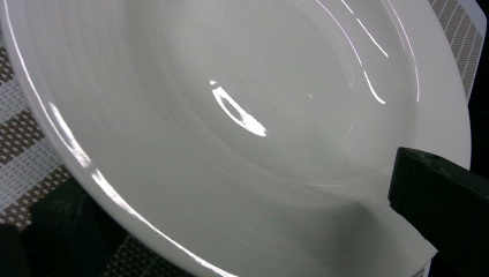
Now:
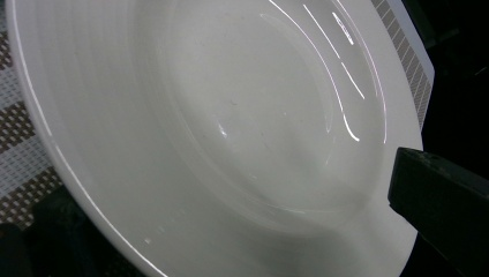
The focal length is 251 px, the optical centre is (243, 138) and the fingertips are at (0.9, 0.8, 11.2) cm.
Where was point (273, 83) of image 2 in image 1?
[283, 54]
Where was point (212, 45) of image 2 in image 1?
[213, 24]
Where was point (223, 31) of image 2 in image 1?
[223, 8]
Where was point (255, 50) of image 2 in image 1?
[260, 22]
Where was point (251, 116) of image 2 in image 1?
[260, 91]
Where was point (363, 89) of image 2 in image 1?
[386, 46]
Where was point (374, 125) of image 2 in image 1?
[402, 84]
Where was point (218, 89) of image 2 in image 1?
[223, 67]
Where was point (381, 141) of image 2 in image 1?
[412, 101]
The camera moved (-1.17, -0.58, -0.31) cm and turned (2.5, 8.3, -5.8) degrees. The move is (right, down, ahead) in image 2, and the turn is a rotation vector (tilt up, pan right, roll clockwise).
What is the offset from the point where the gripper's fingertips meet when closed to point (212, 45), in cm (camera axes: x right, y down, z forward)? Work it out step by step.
Match in image 1: (213, 24)
Lens distortion: small
Without the rotation = (213, 24) rotated by (-2.5, -8.3, 5.8) degrees = (188, 30)
Parallax in x = 188 − 212 = -24 px
Pixels from centre = 188 − 243 = -55 px
Depth = (focal length × move right − pixels from centre × move ahead) / parallax = (251 × (-1.17) − (-55) × (-0.31)) / (-24) = (-293.67 − 17.05) / (-24) = -310.72 / (-24) = 12.9 cm
Right of the camera = (x − centre x) × depth / focal length = (212 − 243) × 12.9 / 251 = -1.6 cm
Down from the camera = (y − centre y) × depth / focal length = (45 − 138) × 12.9 / 251 = -4.8 cm
Offset = (right, down, depth) − fingertips = (-1.6, -4.8, 12.9) − (0.9, 0.8, 11.2) = (-2.5, -5.6, 1.7) cm
Would closing now pinch that exact spot? no
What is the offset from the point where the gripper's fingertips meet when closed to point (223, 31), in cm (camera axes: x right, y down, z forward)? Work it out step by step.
Match in image 1: (223, 8)
Lens distortion: small
Without the rotation = (223, 8) rotated by (-2.5, -8.3, 5.8) degrees = (199, 16)
Parallax in x = 199 − 223 = -24 px
Pixels from centre = 199 − 243 = -44 px
Depth = (focal length × move right − pixels from centre × move ahead) / parallax = (251 × (-1.17) − (-44) × (-0.31)) / (-24) = (-293.67 − 13.64) / (-24) = -307.31 / (-24) = 12.8 cm
Right of the camera = (x − centre x) × depth / focal length = (223 − 243) × 12.8 / 251 = -1.0 cm
Down from the camera = (y − centre y) × depth / focal length = (31 − 138) × 12.8 / 251 = -5.5 cm
Offset = (right, down, depth) − fingertips = (-1.0, -5.5, 12.8) − (0.9, 0.8, 11.2) = (-1.9, -6.3, 1.6) cm
Would closing now pinch that exact spot? no
